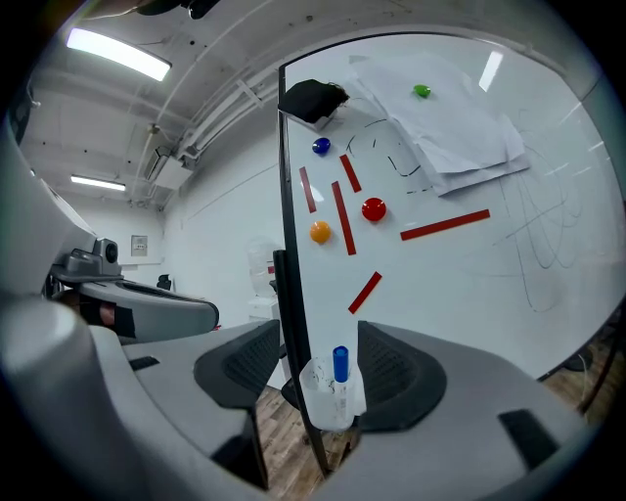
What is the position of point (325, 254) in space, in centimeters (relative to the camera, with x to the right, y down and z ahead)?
(1.4, 0.7, 20.3)

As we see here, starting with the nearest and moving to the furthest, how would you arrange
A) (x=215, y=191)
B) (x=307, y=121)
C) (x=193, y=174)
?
1. (x=307, y=121)
2. (x=215, y=191)
3. (x=193, y=174)

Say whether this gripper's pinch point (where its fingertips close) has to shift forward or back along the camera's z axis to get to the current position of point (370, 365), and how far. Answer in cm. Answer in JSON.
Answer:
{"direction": "back", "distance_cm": 3.4}

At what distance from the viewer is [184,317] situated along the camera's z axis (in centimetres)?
7.9

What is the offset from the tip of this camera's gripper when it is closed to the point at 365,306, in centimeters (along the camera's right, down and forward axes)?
(7.3, 2.1, 7.3)

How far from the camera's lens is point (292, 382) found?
0.687 feet

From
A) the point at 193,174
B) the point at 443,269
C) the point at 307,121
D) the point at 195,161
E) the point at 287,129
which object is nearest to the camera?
the point at 443,269

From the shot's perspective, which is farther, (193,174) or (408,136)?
(193,174)

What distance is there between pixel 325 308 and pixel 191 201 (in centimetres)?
325.8

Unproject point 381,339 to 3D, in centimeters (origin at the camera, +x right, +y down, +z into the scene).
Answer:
(3.4, 4.5, 6.4)

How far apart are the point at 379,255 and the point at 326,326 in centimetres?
12.4

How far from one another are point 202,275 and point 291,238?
2.43 m

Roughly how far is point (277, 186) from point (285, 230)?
1342mm

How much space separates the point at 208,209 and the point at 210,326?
8.079ft

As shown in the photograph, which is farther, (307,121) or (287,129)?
(287,129)

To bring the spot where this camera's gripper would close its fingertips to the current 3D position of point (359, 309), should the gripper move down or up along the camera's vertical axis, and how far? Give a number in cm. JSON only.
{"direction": "down", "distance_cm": 2.6}

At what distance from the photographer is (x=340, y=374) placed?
0.13 meters

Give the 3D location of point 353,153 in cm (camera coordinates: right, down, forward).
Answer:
(5.7, -14.1, 18.9)

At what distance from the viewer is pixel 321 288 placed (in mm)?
204

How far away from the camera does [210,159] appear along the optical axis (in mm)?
2014

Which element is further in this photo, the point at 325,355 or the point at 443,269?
the point at 325,355

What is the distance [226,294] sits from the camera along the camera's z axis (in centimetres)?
166.4

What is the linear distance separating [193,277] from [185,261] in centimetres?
46.4

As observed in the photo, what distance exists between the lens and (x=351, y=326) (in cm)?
18.5

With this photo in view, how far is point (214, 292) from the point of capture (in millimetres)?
1785

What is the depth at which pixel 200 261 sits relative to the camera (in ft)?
6.51

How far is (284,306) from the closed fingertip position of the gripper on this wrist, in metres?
0.12
